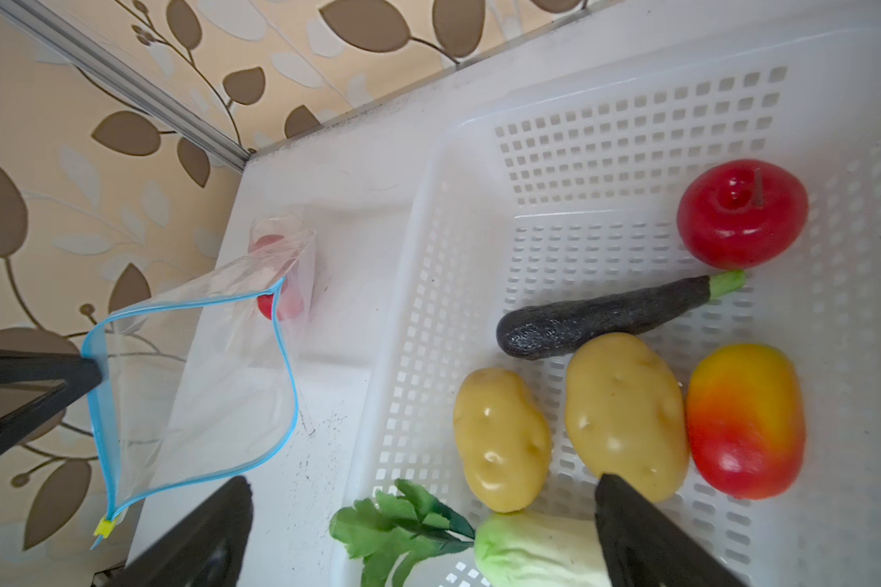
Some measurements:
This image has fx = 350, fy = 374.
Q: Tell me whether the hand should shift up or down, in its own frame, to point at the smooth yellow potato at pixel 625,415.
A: down
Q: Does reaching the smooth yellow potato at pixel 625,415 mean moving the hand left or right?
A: right
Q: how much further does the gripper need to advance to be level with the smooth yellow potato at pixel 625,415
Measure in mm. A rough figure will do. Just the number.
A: 87
